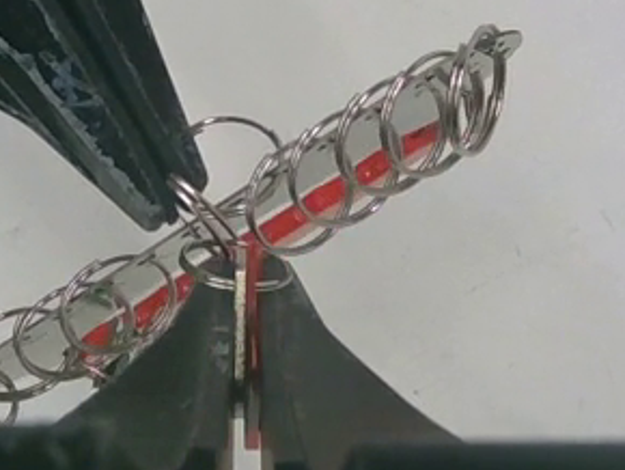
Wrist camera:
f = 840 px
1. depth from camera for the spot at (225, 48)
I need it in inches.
roughly 15.1 inches
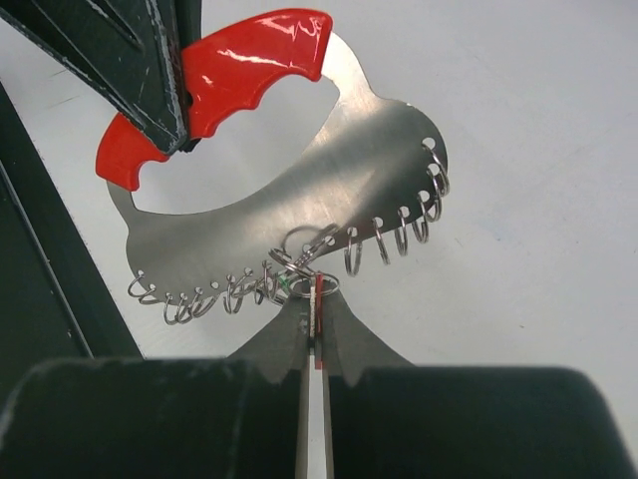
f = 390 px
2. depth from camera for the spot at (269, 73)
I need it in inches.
roughly 5.1 inches
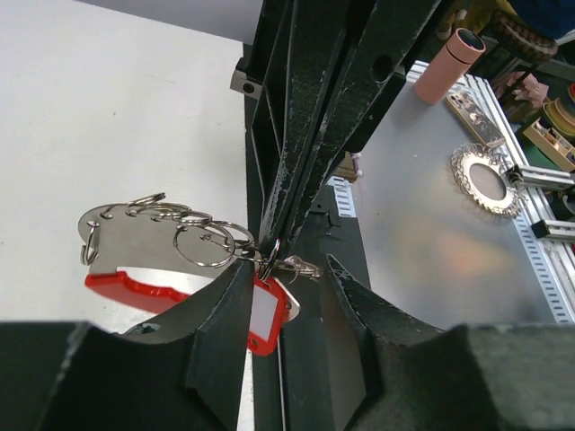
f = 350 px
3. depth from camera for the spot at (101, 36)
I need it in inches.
roughly 20.6 inches
